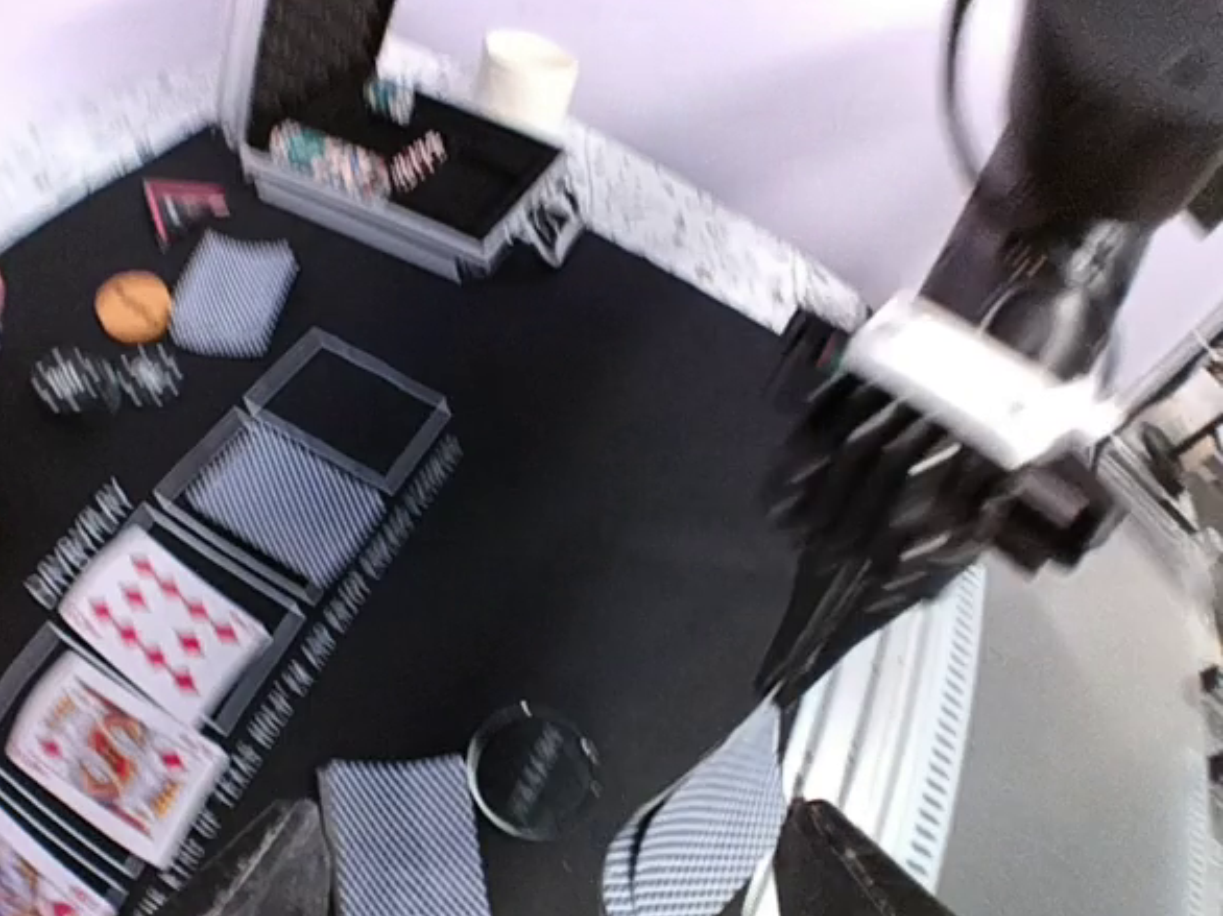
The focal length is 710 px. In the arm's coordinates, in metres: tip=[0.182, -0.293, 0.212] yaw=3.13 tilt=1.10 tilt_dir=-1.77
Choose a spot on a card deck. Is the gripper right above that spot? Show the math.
Card deck: pixel (140, 608)
Spot straight below the gripper: (380, 884)
Offset right in the image ≈ -0.122 m
Offset up in the image ≈ 0.107 m
Image right, in the arm's axes = (cos(yaw), sin(yaw)) = (cos(3.13), sin(3.13)) = (-1.000, 0.012)
Image up, in the arm's axes = (-sin(yaw), cos(yaw)) = (-0.012, -1.000)
Move = offset right × image right + offset up × image up = -0.122 × (-1.000, 0.012) + 0.107 × (-0.012, -1.000) = (0.121, -0.108) m
Target = tip + move = (0.182, -0.293) + (0.121, -0.108) = (0.303, -0.401) m
Length of the move = √(0.121² + (-0.108)²) = 0.162 m
Lined up (within 0.02 m)? 0.162 ≥ 0.02, so no
